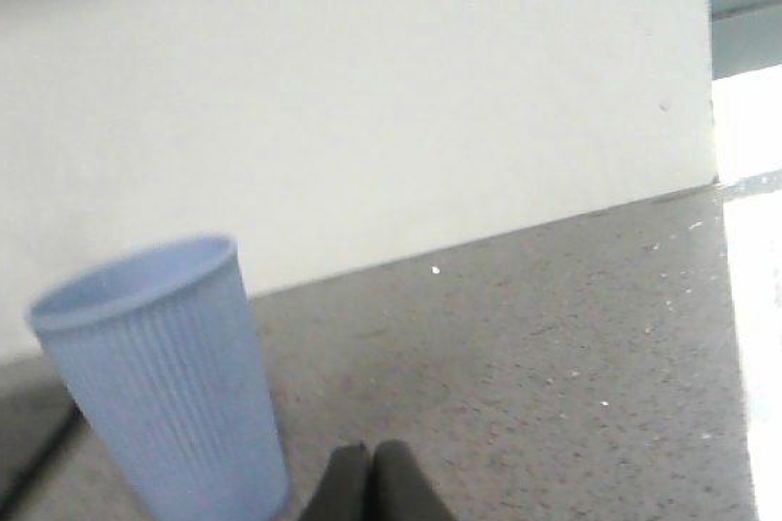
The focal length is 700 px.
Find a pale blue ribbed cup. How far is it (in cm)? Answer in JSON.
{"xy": [149, 338], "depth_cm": 23.7}
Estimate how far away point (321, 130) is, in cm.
54.7
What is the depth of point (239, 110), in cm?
54.2
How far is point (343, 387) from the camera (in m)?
0.371
